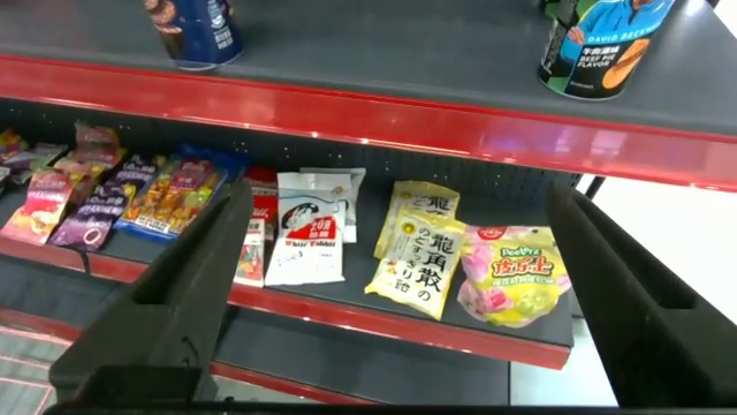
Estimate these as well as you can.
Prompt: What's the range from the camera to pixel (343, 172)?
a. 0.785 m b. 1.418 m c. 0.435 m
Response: a. 0.785 m

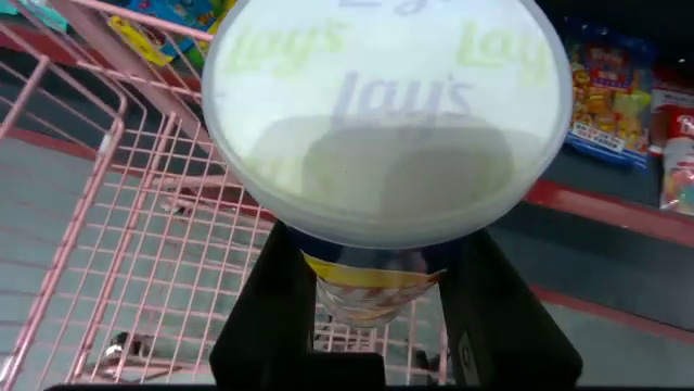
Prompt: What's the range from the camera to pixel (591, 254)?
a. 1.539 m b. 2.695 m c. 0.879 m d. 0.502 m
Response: c. 0.879 m

